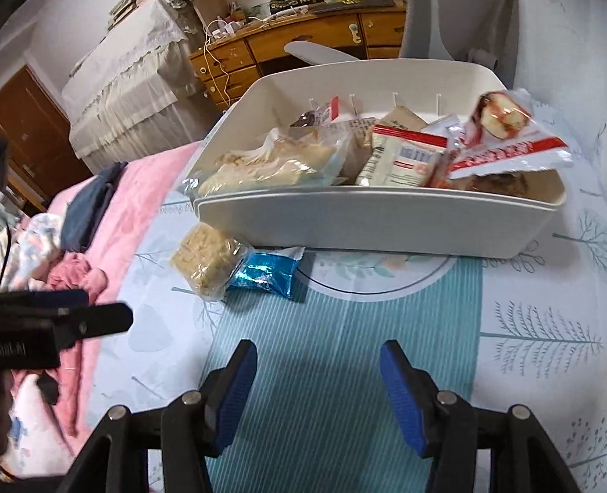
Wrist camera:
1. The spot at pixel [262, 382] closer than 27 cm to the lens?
Yes.
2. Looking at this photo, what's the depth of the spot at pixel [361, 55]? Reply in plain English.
It's about 90.8 cm away.
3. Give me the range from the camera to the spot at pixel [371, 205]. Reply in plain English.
17.0 cm from the camera.
